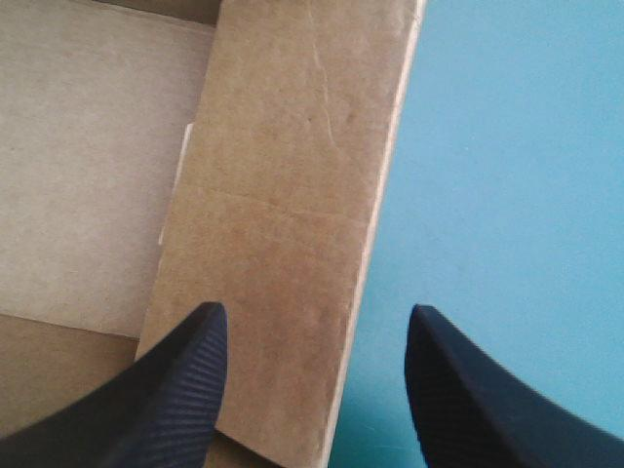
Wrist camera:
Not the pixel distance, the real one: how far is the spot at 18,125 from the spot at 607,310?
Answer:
349 mm
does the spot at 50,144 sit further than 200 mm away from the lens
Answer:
yes
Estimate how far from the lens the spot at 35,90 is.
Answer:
270 mm
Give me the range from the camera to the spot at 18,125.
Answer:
269 mm
